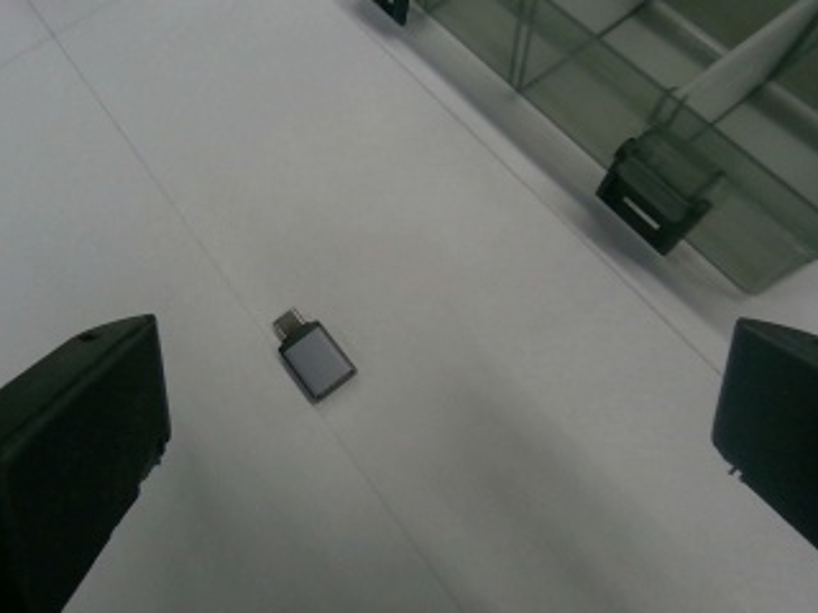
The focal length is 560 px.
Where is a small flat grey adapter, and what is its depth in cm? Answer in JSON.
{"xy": [315, 358], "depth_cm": 15.4}
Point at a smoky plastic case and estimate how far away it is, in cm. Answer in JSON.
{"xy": [768, 192], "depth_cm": 12.2}
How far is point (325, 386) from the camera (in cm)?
15.1
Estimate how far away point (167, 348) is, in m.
0.167
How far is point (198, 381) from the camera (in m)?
0.162
